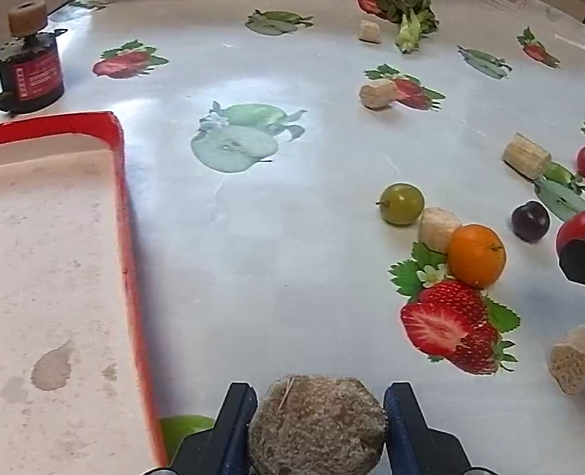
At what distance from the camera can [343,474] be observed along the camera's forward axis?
0.09m

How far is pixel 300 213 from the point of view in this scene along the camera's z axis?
0.890ft

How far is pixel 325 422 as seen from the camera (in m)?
0.10

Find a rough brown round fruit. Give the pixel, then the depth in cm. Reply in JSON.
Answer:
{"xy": [316, 434], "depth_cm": 9.7}

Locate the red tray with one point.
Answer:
(127, 211)

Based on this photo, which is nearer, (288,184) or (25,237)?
(25,237)

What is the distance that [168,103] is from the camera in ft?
1.14

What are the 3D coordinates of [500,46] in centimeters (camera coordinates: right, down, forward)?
(30.4, -29.5, 57.8)

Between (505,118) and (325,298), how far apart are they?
1.011 ft

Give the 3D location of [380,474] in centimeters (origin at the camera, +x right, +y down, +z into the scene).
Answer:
(3.7, 10.0, 16.8)

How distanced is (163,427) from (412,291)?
14.7 centimetres

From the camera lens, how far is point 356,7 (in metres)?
0.56

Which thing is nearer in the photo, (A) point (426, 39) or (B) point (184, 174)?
(B) point (184, 174)

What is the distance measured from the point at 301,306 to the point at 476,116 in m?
0.29

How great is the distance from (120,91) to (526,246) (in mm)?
344

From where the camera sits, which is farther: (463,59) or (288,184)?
(463,59)

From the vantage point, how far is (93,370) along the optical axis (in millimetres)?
183

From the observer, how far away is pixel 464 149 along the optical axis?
349 mm

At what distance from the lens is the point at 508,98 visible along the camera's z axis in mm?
446
